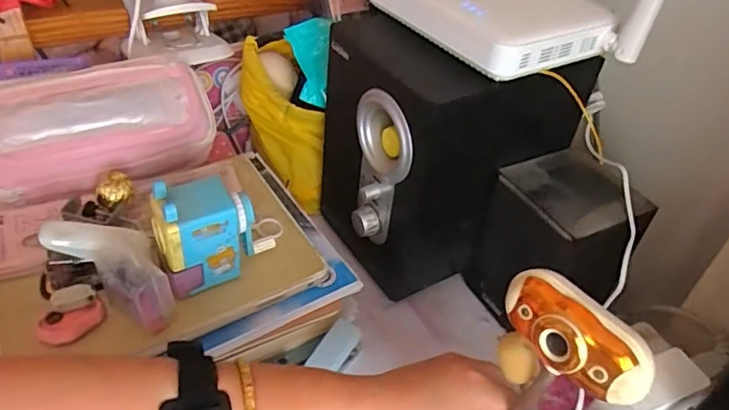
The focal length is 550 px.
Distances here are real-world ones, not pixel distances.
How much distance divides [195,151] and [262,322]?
0.20 metres

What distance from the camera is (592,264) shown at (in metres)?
0.50

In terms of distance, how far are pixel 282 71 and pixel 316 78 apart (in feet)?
0.24

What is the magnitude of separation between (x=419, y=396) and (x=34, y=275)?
12.03 inches

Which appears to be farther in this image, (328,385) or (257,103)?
(257,103)

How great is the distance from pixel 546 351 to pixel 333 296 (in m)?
0.22

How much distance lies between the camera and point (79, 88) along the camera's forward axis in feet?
1.64

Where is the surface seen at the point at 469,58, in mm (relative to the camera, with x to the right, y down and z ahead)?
(79, -110, 414)

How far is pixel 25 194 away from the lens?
47.3 cm

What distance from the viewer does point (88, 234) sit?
1.297ft

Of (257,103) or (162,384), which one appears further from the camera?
(257,103)

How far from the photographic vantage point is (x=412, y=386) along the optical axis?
330 millimetres

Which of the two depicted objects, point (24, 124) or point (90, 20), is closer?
point (24, 124)

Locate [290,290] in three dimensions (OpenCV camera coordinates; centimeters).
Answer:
(-6.0, 6.9, 44.8)

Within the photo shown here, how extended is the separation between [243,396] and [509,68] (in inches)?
11.12

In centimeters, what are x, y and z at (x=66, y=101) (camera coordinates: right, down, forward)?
(-26.9, -9.3, 49.0)

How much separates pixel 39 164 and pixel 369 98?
28.8cm

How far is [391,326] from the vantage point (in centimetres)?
54.1

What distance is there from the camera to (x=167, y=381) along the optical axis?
290 mm

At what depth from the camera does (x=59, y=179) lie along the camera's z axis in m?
0.48

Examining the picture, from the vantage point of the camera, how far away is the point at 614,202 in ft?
1.52

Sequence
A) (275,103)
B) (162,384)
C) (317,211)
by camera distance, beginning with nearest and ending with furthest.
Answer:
(162,384) < (275,103) < (317,211)

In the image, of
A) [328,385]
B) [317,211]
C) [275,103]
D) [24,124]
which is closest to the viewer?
[328,385]
